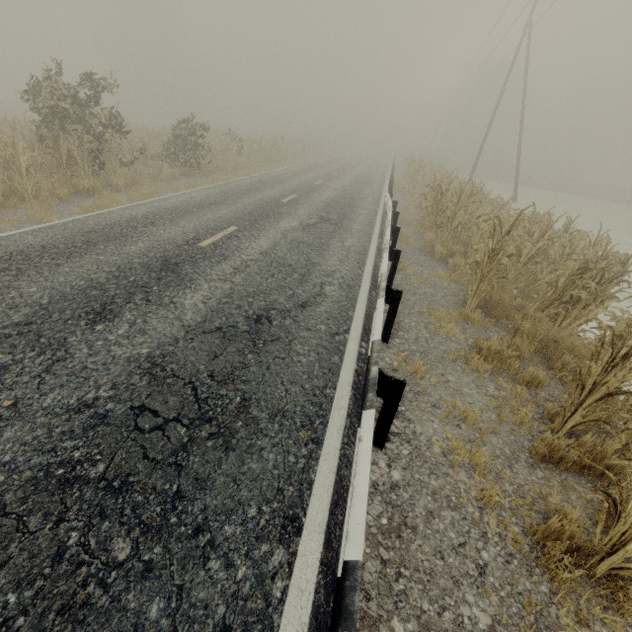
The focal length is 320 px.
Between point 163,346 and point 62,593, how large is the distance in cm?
238

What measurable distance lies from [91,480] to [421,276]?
726 cm

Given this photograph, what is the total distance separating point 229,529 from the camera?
229 centimetres

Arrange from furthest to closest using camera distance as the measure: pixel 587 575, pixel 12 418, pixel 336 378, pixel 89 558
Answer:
pixel 336 378 → pixel 12 418 → pixel 587 575 → pixel 89 558

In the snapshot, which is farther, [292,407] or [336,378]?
[336,378]

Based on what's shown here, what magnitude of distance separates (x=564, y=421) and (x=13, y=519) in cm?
518

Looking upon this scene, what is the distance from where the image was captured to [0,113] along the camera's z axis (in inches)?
1122

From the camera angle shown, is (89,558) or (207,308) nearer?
(89,558)

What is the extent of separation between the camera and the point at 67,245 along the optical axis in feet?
20.0

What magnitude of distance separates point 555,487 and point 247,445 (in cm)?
299

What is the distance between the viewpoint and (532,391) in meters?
4.39

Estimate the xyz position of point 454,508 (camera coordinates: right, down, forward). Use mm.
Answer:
(1249, 1730, 2846)

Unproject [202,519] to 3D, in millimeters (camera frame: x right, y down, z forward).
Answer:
(-825, 1489, 2307)

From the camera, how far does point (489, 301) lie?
271 inches

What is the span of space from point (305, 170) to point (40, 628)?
928 inches

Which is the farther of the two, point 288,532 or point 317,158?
point 317,158

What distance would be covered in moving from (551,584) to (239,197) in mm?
12040

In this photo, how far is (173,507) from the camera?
92.4 inches

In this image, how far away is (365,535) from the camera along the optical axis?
252cm

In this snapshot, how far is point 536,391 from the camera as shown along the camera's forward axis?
4.45 meters

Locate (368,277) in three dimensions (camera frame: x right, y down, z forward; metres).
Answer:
(1.14, -0.82, 6.84)

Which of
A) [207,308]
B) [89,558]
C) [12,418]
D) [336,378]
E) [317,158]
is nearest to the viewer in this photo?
[89,558]

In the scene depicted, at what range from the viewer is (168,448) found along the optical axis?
2729 millimetres
